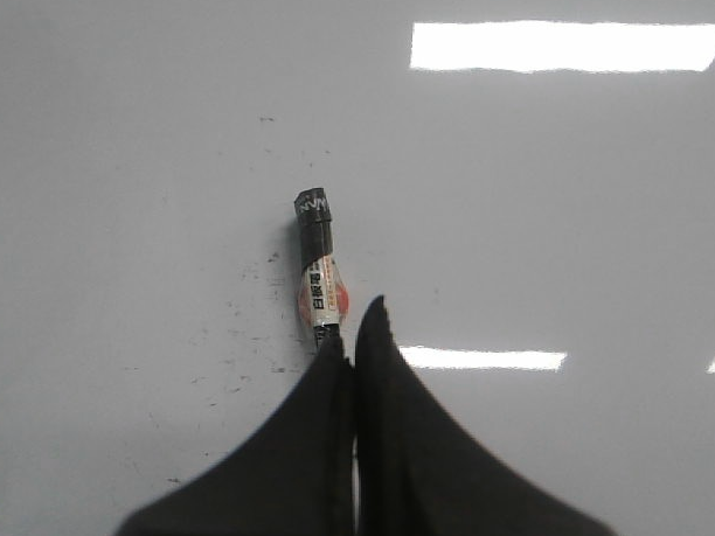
distance camera the point at (x=604, y=513)
[inches] -> 13.0 inches
I'd like the distance from the camera to the point at (x=486, y=104). [inches] -> 14.8 inches
quick check: the point at (x=415, y=512) or the point at (x=261, y=95) closer to cam? -> the point at (x=415, y=512)
